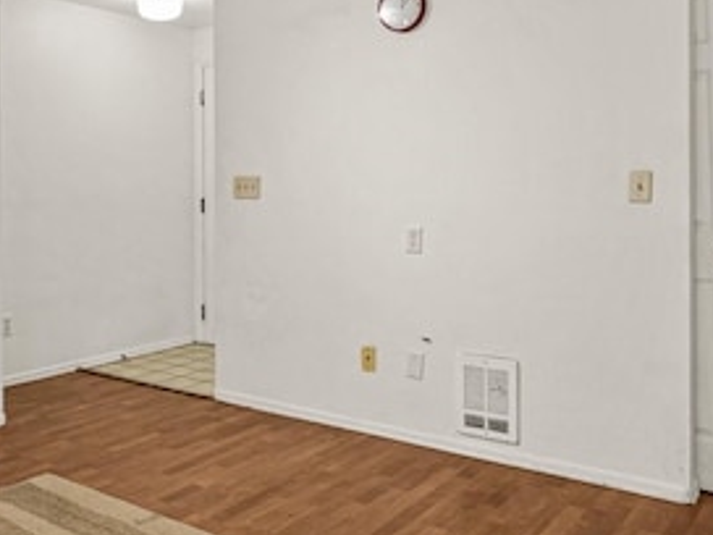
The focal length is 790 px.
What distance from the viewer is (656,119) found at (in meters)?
3.40

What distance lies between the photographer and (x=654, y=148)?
3421mm

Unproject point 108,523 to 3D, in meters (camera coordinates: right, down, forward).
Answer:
(-0.94, 0.96, 2.93)

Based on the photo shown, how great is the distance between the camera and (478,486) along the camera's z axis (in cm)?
358

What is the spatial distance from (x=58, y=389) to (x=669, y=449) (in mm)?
3375

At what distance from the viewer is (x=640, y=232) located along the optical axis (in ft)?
11.5

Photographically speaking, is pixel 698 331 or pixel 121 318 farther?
pixel 121 318

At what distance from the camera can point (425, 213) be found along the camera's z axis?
13.1 feet

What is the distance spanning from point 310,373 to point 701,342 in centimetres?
188

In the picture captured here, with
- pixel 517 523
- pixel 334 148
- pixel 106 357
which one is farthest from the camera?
pixel 106 357

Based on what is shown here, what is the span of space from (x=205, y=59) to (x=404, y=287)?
307cm

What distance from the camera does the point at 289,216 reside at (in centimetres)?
442

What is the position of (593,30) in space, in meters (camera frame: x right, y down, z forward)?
(0.98, -1.02, 3.49)

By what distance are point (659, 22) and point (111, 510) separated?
2.92m

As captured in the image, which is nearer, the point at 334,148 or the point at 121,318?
the point at 334,148

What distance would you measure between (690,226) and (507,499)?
1.33 m

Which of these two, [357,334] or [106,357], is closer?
[357,334]

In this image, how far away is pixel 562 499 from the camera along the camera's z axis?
348 cm

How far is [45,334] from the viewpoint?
5070 millimetres

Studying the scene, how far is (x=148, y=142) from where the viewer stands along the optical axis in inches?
228

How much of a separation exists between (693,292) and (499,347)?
828mm

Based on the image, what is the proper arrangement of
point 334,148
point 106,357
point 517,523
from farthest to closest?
1. point 106,357
2. point 334,148
3. point 517,523

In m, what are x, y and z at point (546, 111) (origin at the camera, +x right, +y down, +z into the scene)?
(0.81, -0.70, 3.65)
